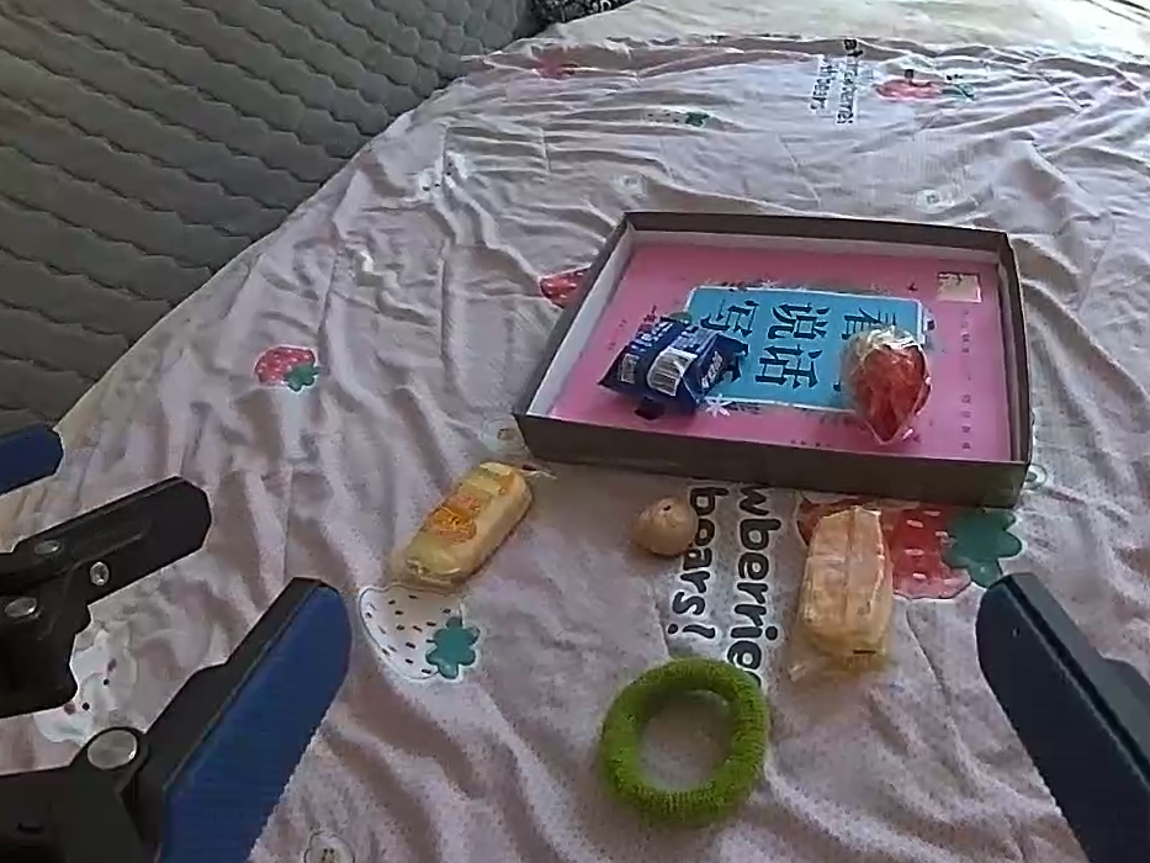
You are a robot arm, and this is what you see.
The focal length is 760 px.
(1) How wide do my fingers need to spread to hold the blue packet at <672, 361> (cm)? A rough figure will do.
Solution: I'd put it at 6 cm.
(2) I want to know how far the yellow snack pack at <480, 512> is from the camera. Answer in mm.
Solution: It's 406 mm away.
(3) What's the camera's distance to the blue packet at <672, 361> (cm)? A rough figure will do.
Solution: It's roughly 47 cm from the lens.
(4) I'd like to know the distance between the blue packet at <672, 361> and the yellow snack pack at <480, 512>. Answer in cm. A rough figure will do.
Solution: My estimate is 15 cm.
